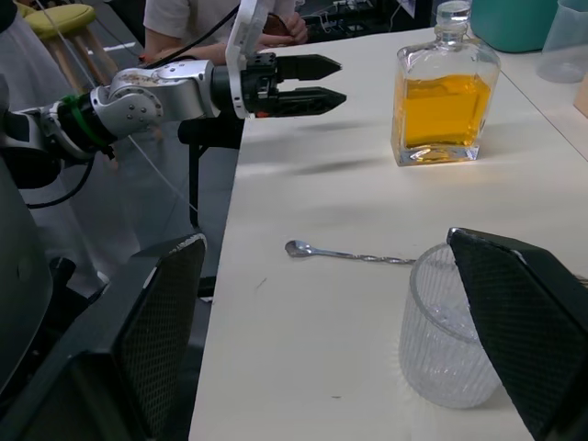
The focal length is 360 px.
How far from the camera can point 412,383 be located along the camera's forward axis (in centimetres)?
24.6

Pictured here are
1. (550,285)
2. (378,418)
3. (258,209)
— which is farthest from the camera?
(258,209)

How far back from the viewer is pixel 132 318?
0.200 feet

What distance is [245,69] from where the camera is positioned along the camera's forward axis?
373 millimetres

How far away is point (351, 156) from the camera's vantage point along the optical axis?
1.446 ft

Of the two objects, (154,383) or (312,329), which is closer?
(154,383)

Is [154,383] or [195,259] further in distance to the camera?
[195,259]

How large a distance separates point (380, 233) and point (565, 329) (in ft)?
0.954

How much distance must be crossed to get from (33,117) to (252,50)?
24.5cm

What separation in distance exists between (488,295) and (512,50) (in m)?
0.634

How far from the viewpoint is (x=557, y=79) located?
1.629 ft

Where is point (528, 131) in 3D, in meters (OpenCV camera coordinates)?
(0.288, -0.104, 0.435)

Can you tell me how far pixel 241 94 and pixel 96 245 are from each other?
840mm

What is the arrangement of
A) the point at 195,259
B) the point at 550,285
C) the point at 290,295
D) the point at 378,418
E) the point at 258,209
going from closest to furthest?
the point at 550,285 < the point at 195,259 < the point at 378,418 < the point at 290,295 < the point at 258,209

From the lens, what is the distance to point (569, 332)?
0.199ft

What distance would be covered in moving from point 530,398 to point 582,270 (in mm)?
293

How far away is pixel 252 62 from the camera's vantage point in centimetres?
37.8

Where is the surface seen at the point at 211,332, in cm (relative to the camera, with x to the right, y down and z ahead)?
(-6.7, 9.5, 29.4)

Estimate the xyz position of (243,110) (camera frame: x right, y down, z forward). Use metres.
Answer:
(-0.054, -0.113, 0.382)

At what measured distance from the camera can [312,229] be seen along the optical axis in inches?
14.31

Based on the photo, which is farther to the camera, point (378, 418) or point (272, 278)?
point (272, 278)

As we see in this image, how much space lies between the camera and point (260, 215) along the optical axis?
1.265 ft
